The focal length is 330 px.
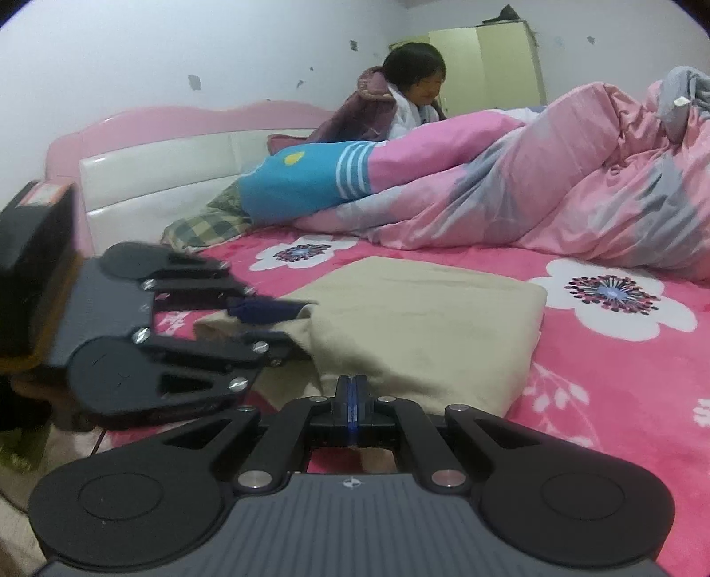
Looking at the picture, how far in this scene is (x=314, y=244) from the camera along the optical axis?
0.760 metres

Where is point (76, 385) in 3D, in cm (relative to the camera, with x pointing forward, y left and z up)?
(10.4, 11.8, -3.4)

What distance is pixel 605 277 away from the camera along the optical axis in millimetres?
367

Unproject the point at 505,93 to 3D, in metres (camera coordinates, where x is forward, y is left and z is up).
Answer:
(1.591, -0.949, 1.302)

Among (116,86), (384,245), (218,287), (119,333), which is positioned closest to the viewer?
(119,333)

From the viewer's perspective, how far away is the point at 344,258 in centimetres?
62.0

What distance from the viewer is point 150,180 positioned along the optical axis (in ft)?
3.112

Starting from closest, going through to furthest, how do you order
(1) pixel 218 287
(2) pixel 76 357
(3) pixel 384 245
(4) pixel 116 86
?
(2) pixel 76 357
(1) pixel 218 287
(3) pixel 384 245
(4) pixel 116 86

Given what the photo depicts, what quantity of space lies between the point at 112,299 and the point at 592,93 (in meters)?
0.746

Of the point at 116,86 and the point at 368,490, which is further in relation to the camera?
the point at 116,86

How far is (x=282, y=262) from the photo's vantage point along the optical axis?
650 millimetres

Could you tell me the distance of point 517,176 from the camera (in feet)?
1.569

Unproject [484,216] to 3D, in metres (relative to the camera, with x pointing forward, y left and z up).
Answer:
(0.514, -0.223, 0.148)

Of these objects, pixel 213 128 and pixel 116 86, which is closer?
pixel 116 86

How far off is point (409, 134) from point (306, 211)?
306mm

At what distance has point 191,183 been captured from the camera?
106.2 cm

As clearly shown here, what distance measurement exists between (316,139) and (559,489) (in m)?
1.177

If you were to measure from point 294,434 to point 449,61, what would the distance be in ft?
7.659

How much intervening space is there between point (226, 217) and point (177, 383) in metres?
0.994

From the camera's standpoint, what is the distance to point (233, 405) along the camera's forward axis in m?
0.140

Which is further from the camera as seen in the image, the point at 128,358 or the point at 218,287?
the point at 218,287

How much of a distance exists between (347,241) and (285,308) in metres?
0.558

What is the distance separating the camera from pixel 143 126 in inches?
35.95
